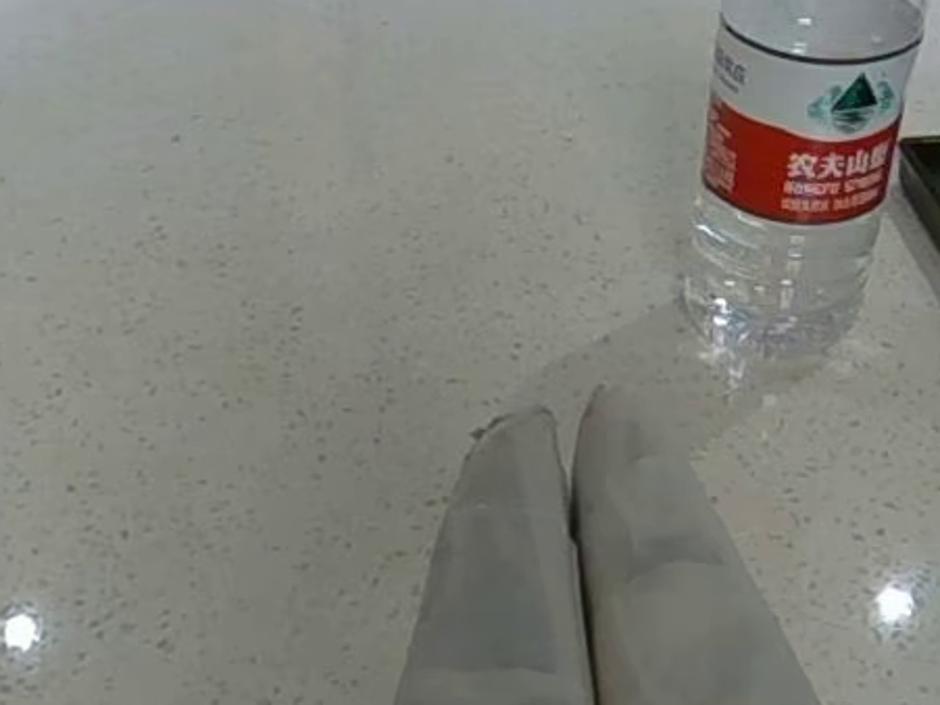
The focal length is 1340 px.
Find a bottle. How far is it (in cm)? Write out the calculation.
Position in the image: (805, 76)
Edge pixels: (712, 55), (910, 85)
Apparent span = sqrt((910 - 712)^2 + (85 - 55)^2) = 200 px
Physical span ≈ 6.2 cm
Distance = focal length * physical span / apparent span = 1340 * 6.2 / 200 = 41.5 cm
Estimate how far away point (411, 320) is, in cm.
51.4
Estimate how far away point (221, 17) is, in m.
0.73
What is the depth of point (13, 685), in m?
0.39
